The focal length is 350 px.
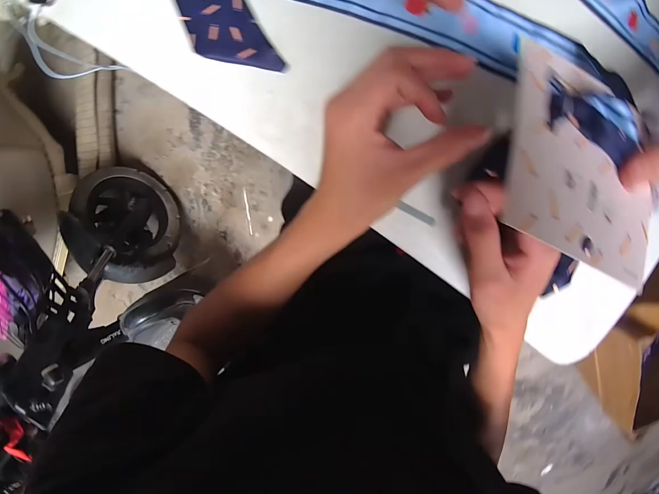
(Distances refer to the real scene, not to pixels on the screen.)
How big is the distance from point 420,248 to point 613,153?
186 mm

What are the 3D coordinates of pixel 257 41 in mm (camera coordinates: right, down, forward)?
(-61, -178, 260)

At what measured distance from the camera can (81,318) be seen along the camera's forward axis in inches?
27.25

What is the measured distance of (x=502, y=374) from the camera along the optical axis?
281mm

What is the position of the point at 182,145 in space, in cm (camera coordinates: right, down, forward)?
(-49.2, -33.9, 106.1)

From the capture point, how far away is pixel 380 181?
214 mm

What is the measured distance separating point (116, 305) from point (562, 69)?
5.104ft

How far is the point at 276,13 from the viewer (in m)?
0.253

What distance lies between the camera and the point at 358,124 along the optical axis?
0.199m

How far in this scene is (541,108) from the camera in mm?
154

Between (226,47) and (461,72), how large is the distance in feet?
0.669

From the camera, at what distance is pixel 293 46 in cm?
26.3

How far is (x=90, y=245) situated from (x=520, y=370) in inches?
57.25

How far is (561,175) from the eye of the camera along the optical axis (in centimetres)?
14.9

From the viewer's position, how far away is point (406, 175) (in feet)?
0.690

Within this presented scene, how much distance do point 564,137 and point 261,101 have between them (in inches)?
9.40

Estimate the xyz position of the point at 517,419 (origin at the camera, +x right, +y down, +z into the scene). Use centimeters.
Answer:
(81.9, 75.0, 121.1)
